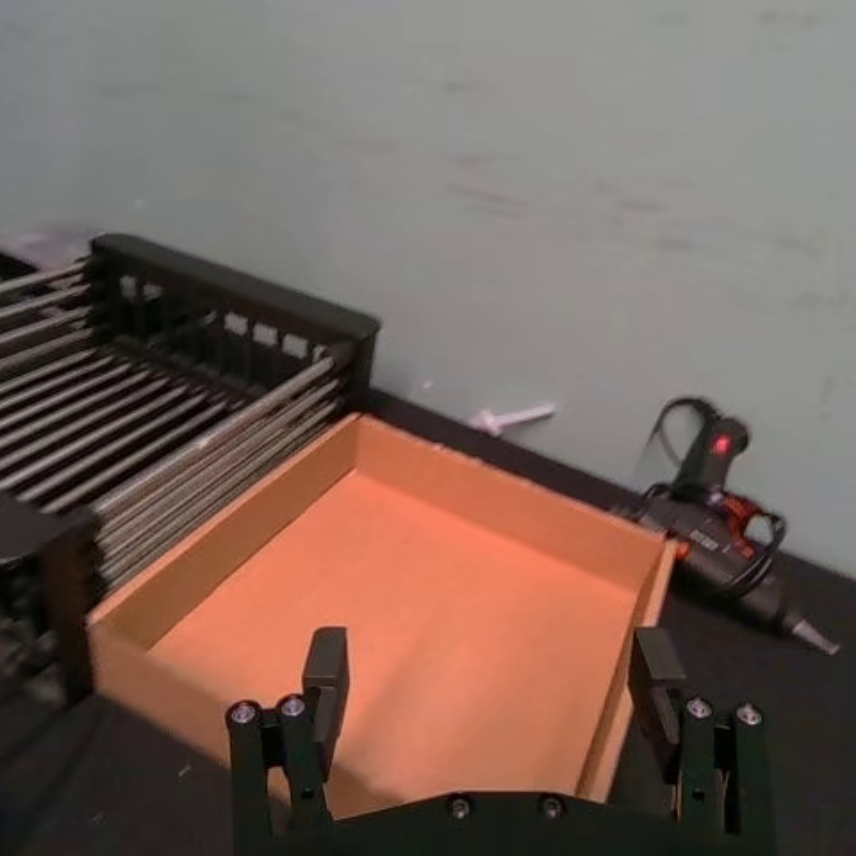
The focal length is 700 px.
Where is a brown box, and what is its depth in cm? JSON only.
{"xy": [487, 596], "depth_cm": 37.1}
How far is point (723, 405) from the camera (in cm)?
44.7
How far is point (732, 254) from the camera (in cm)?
40.9
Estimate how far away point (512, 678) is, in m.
0.33
